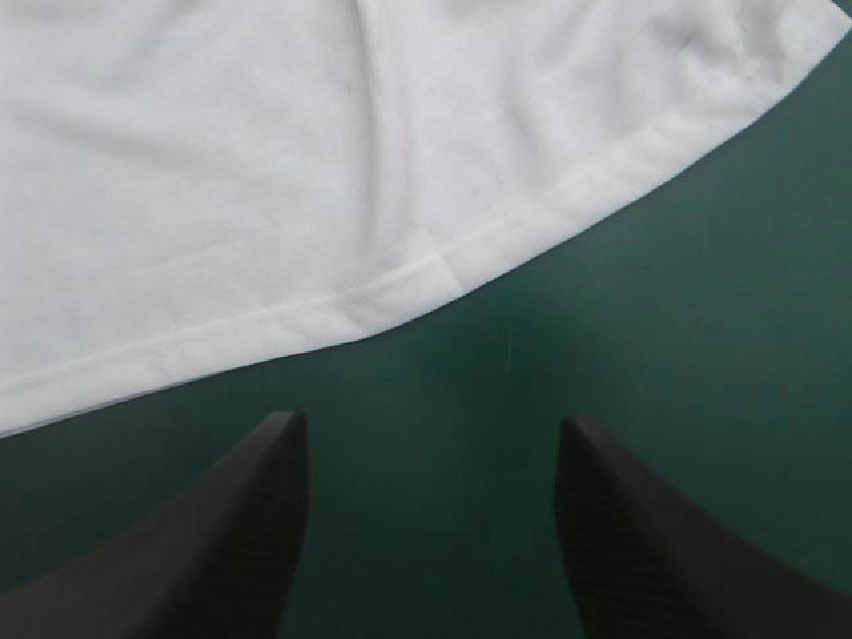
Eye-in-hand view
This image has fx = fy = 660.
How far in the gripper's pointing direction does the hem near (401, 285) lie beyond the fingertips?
about 0.134 m
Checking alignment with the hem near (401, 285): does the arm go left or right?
left
